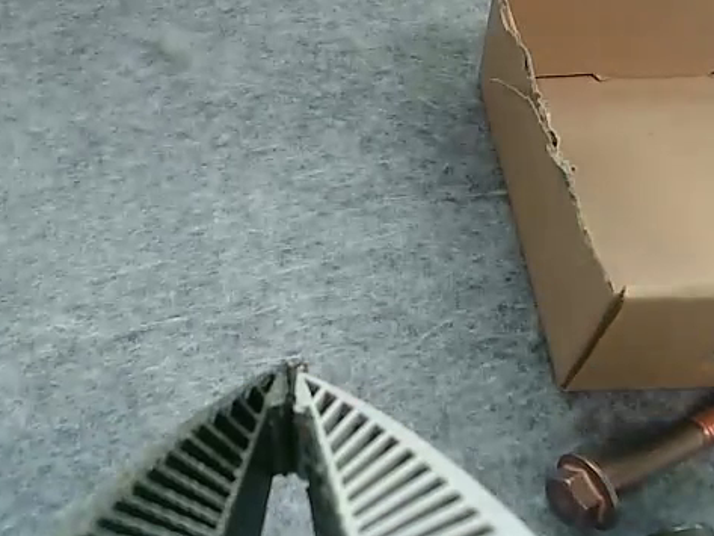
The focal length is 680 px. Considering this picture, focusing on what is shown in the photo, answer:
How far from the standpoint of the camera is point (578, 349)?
19.0 cm

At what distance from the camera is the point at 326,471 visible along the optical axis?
0.101m

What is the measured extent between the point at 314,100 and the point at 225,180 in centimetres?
5.7

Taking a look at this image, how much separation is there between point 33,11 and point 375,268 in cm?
21.8

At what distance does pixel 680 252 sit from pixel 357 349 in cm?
11.8

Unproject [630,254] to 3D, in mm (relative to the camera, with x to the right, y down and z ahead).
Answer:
(94, -5, 239)

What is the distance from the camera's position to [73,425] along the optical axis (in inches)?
7.76

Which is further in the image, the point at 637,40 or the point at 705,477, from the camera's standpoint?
the point at 637,40

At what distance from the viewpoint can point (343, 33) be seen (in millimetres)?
315

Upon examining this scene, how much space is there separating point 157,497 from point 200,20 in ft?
0.901

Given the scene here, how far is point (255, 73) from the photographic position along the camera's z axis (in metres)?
0.297

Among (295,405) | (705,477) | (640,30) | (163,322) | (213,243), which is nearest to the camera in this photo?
(295,405)

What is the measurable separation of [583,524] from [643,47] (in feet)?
0.658

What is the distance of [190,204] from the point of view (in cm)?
25.0

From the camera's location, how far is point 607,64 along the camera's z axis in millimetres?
292

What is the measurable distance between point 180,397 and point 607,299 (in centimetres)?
12.3

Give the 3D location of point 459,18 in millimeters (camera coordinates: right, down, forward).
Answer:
(48, -117, 324)

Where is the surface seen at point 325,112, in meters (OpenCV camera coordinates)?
(-0.013, -0.064, 0.283)

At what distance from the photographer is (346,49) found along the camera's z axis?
0.309 metres

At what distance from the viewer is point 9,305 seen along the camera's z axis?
8.72 inches

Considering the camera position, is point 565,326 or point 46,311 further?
point 46,311

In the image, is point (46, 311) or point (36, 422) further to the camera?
point (46, 311)

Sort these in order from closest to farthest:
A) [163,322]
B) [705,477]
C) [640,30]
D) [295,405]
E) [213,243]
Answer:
1. [295,405]
2. [705,477]
3. [163,322]
4. [213,243]
5. [640,30]
